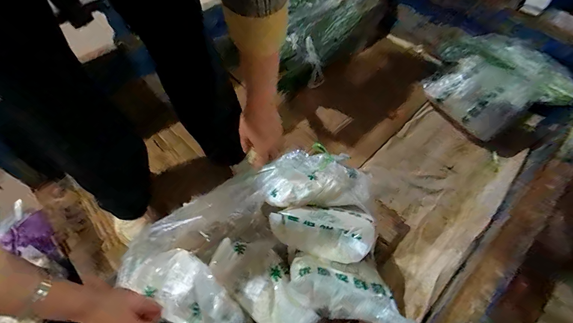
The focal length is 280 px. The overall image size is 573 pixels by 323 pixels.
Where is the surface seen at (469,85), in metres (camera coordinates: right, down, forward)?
(0.631, -0.261, 0.985)

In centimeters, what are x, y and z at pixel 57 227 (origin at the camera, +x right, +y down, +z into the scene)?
(-65.6, 18.9, 78.9)

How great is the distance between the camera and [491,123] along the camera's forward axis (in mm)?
951

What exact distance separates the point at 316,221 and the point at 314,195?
88mm

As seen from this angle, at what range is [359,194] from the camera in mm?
682

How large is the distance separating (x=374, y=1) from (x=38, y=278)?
1.25 metres

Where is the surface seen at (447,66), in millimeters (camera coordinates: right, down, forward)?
(632, -373, 1123)

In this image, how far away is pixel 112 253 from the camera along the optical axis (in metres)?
0.74

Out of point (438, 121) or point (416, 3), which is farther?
point (416, 3)

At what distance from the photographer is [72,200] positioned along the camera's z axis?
2.664 feet

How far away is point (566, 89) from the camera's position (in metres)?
0.90

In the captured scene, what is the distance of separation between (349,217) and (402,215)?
0.887ft

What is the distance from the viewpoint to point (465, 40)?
3.488ft

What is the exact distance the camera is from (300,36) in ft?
3.49

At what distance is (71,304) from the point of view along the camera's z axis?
0.36 m

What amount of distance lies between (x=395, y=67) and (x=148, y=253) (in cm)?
111.5

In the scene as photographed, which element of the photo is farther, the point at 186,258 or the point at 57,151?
the point at 57,151

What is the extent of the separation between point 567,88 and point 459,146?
338 mm

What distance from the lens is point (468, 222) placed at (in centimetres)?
81.5

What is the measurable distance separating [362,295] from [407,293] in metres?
0.25

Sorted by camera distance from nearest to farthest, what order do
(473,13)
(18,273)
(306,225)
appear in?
(18,273) < (306,225) < (473,13)

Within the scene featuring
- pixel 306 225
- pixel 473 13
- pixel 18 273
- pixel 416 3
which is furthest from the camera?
pixel 416 3

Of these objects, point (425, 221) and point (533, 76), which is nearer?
point (425, 221)
